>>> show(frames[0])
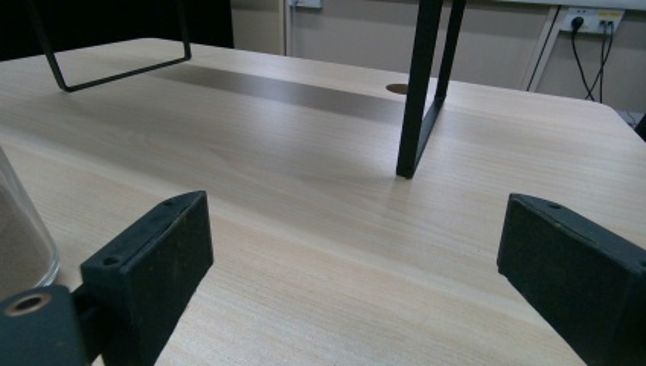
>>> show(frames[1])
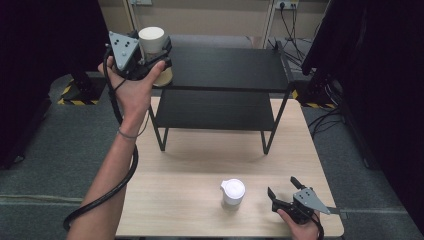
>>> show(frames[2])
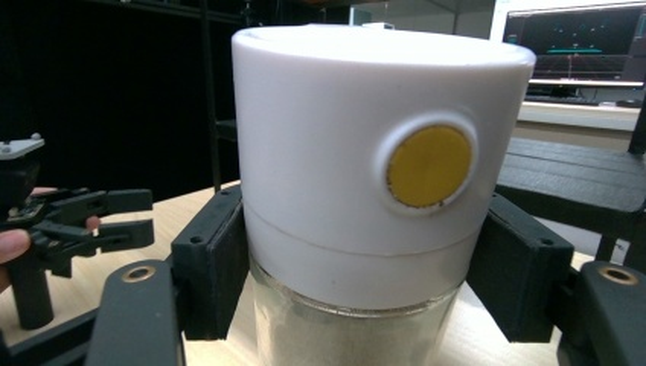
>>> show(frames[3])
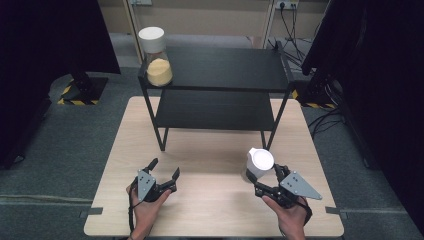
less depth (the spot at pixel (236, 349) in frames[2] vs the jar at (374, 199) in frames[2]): the jar at (374, 199) in frames[2]
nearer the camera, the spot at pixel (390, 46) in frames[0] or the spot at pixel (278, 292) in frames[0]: the spot at pixel (278, 292) in frames[0]
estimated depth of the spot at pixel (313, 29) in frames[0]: 5.0ft
